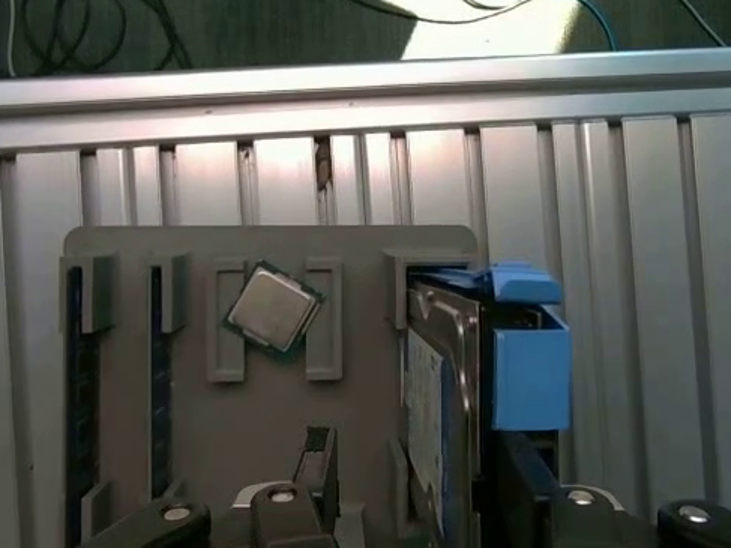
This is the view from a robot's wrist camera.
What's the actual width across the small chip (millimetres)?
~35 mm
